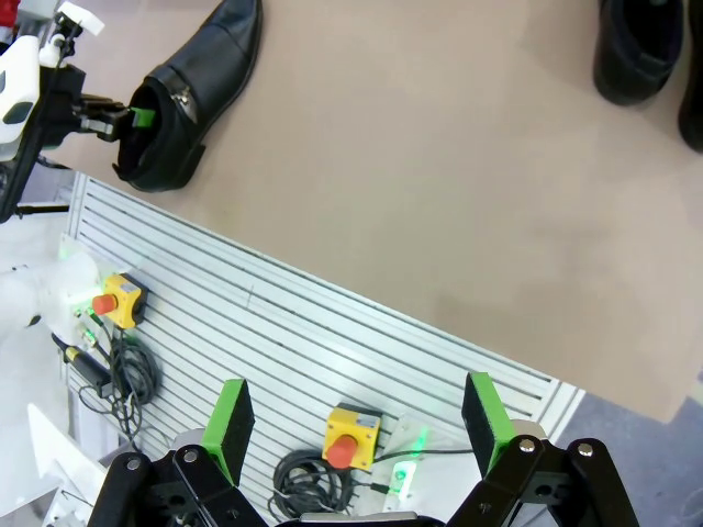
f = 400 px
**What's the z-distance of the point at [95, 163] from the camera in m?**
0.522 metres.

**the camera and the point at [642, 485] less than 2 metres apart?**
Yes.

**What's the distance from my viewpoint to the point at [216, 242] in m?**
0.632 metres.

**Please report the distance between the lens and the point at [575, 275]. (in m)**
0.358 metres.

**I want to know how far the point at [650, 324] is from the camera. (in m)**
0.337 metres.

**What's the range from the camera to the point at [540, 52] in m?**
0.331 metres.

